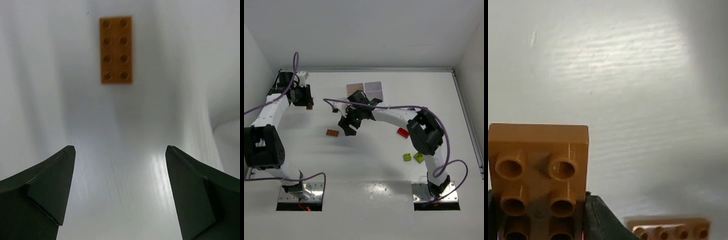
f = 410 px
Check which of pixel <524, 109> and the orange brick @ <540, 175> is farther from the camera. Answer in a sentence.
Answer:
That would be pixel <524, 109>.
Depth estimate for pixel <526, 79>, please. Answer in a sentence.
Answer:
It's 27.1 centimeters away.
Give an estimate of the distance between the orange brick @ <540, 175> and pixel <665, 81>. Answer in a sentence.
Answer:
My estimate is 18.7 centimeters.
